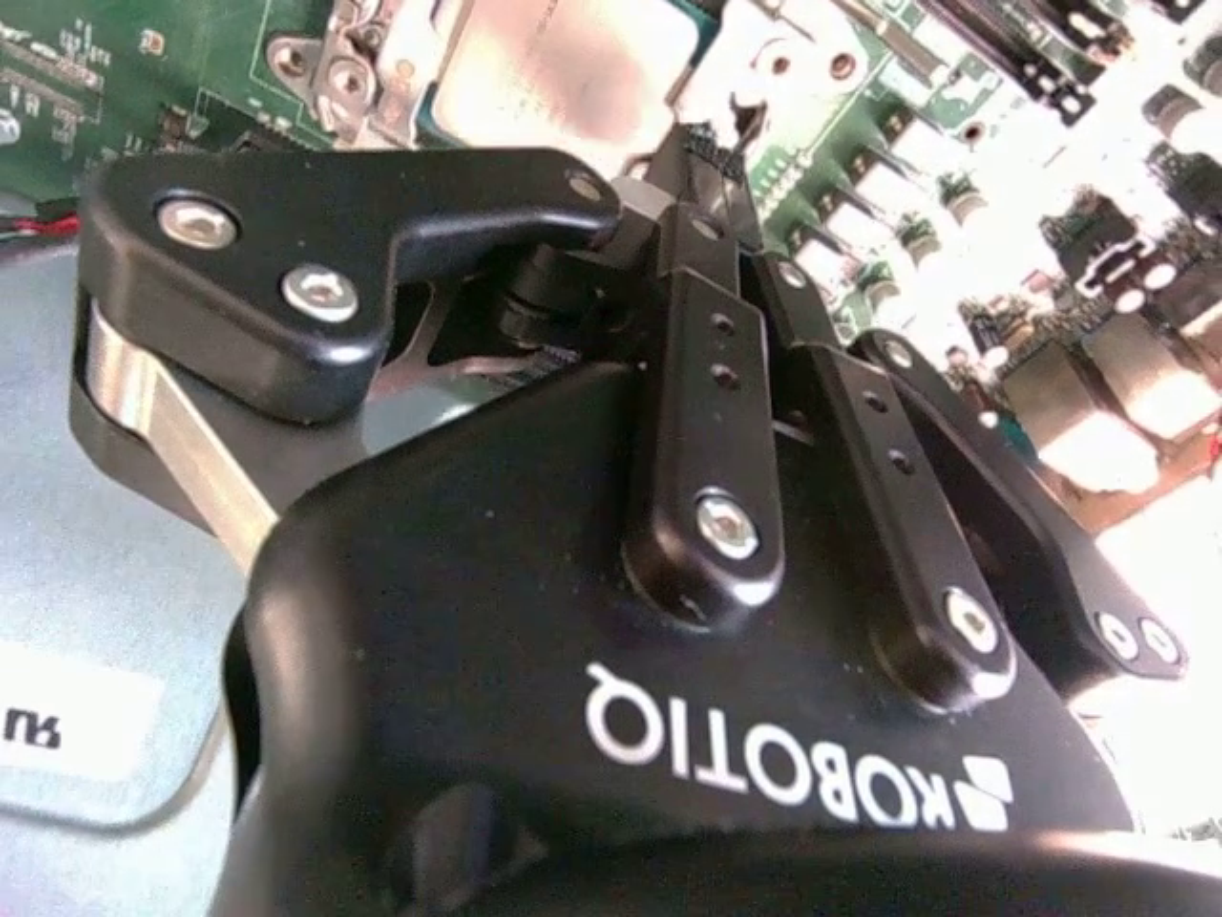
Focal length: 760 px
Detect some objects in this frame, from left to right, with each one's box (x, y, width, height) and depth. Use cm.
green circuit board: [0, 0, 330, 199]; 15.5 cm
green circuit board: [750, 0, 273, 248]; 15.9 cm

